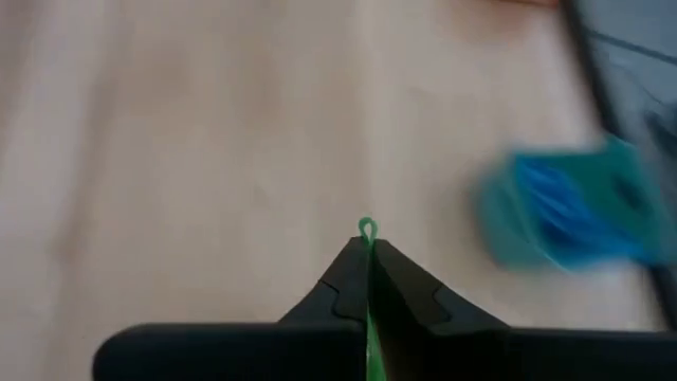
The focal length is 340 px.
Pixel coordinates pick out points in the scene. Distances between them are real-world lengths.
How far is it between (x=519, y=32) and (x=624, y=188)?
0.215 m

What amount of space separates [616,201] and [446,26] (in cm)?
24.1

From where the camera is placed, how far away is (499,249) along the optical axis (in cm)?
28.2

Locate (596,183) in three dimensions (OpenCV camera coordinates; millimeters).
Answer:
(251, -8, 335)

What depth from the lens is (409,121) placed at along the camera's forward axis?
30.6 cm

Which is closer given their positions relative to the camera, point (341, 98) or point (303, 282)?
point (303, 282)

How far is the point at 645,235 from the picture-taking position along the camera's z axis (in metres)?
0.294

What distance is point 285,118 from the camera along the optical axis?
266 millimetres

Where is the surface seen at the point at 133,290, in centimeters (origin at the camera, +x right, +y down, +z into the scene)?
(-12.0, 5.7, 19.7)

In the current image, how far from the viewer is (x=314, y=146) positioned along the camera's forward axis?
266 millimetres

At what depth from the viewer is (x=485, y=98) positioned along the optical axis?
34.9cm

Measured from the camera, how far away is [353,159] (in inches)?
10.80

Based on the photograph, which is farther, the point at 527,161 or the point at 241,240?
the point at 527,161

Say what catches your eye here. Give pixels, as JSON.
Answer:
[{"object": "green rubber band", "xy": [368, 229]}]

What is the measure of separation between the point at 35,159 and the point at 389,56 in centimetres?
28.0

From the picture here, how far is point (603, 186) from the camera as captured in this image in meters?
0.329

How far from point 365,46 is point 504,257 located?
223mm

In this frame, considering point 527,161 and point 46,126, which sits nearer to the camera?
point 46,126
